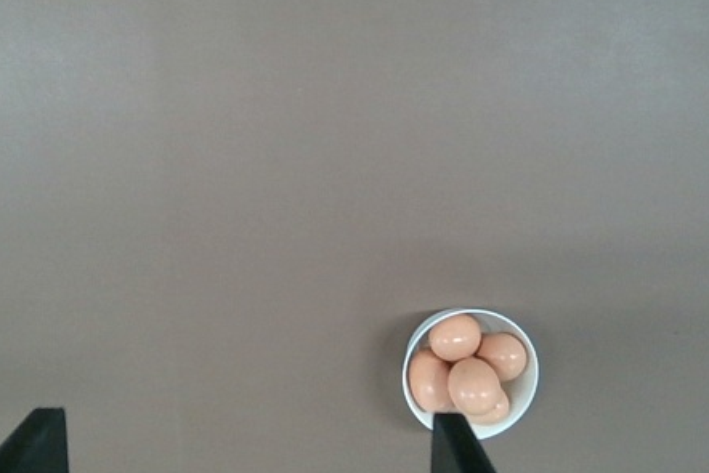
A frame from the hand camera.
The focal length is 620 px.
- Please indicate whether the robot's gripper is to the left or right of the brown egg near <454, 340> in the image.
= left
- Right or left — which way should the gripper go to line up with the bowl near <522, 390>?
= right
